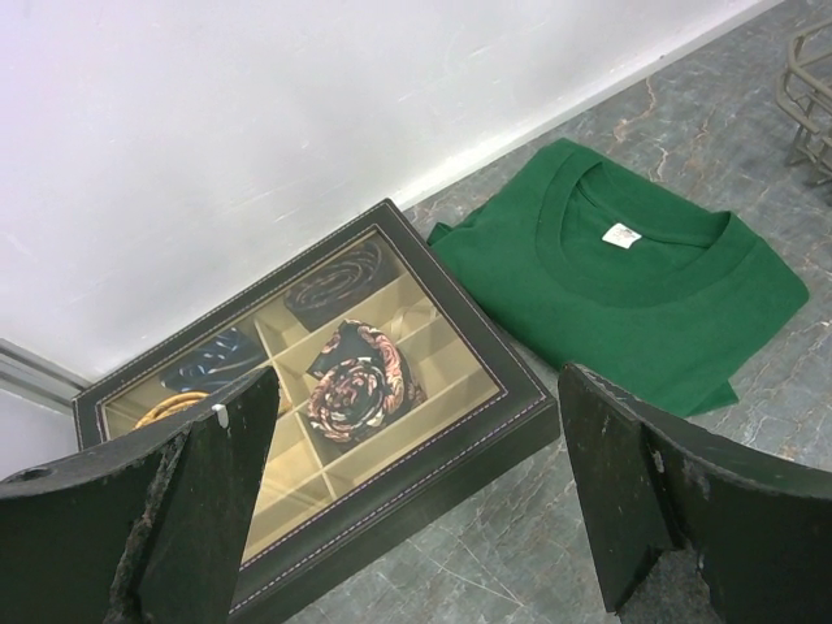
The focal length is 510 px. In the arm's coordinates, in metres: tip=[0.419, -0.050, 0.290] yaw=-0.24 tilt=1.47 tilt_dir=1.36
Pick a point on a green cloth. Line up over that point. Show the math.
Green cloth: pixel (668, 312)
Going straight down, the gripper lands at: (528, 540)
Error right in the image ~ 0.133 m
Error up in the image ~ 0.156 m
Image right, in the arm's axes = (cos(yaw), sin(yaw)) = (cos(-0.24), sin(-0.24)) = (0.971, -0.238)
Image up, in the arm's axes = (-sin(yaw), cos(yaw)) = (0.238, 0.971)
Move = error right * image right + error up * image up = 0.133 * (0.971, -0.238) + 0.156 * (0.238, 0.971) = (0.166, 0.120) m
Target = tip + move = (0.419, -0.050) + (0.166, 0.120) = (0.585, 0.070) m
Length of the move = sqrt(0.166**2 + 0.120**2) = 0.205 m
Lined up before the move (within 0.02 m)? 0.205 >= 0.02, so no
